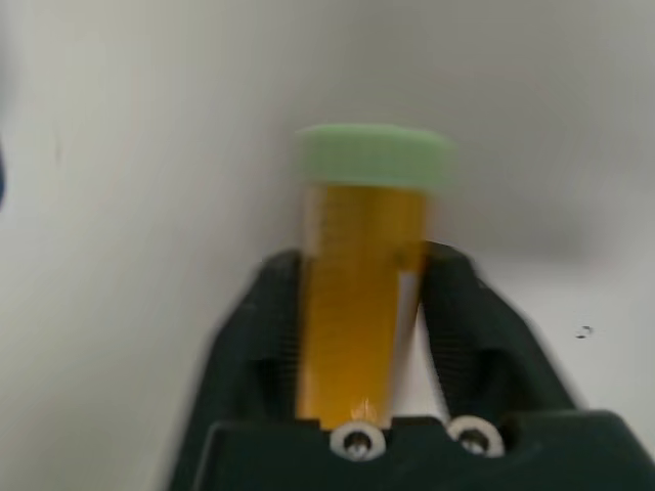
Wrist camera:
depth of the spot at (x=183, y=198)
Approximately 110 mm.
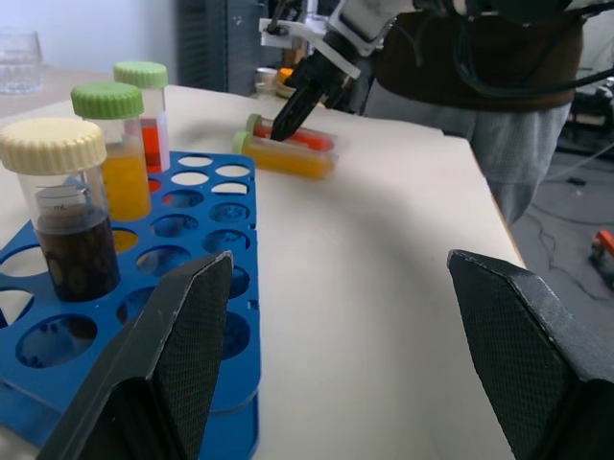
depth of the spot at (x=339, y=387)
Approximately 195 mm.
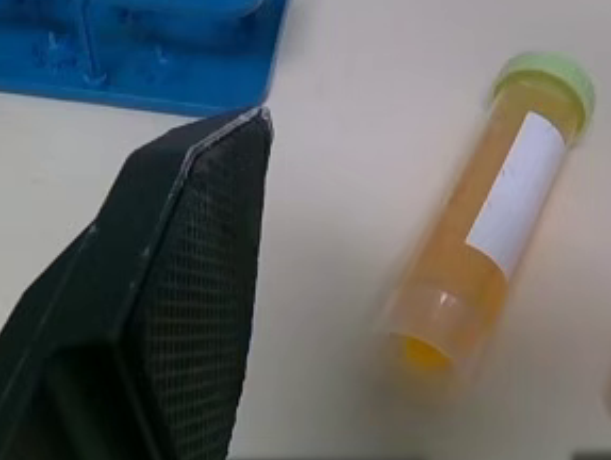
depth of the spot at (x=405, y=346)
Approximately 225 mm.
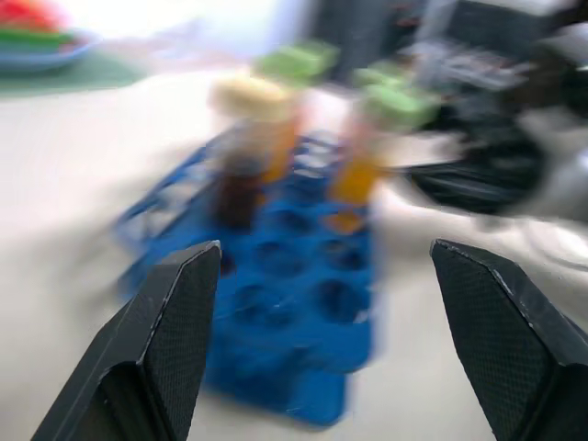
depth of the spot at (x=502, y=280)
Approximately 72 mm.
